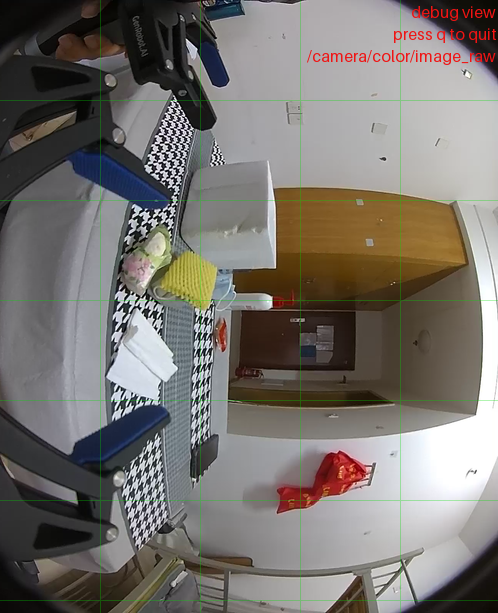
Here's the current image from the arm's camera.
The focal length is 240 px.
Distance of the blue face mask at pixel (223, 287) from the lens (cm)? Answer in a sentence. It's about 43.6 centimeters away.
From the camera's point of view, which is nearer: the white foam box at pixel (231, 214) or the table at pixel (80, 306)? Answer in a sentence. Pretty sure it's the table.
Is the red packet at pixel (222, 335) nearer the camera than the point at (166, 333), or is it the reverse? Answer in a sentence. The point at (166, 333) is nearer the lens.
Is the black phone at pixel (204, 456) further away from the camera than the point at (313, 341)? Nope.
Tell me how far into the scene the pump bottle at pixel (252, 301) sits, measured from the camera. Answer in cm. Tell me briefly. Approximately 58.1 centimeters.
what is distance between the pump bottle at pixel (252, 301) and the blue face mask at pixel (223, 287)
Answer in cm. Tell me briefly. Roughly 16.0 centimeters in a straight line.
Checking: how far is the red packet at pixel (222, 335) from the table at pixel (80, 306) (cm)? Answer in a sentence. The distance is about 42.5 centimeters.
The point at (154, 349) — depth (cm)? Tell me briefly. About 31.0 centimeters from the camera.
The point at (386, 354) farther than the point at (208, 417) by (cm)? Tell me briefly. About 281.0 centimeters further away.
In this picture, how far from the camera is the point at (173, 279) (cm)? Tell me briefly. 31.2 centimeters.
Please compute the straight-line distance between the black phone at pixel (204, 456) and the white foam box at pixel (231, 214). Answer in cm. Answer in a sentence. It comes to 53.2 centimeters.
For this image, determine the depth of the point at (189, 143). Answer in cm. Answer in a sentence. It's 41.8 centimeters away.
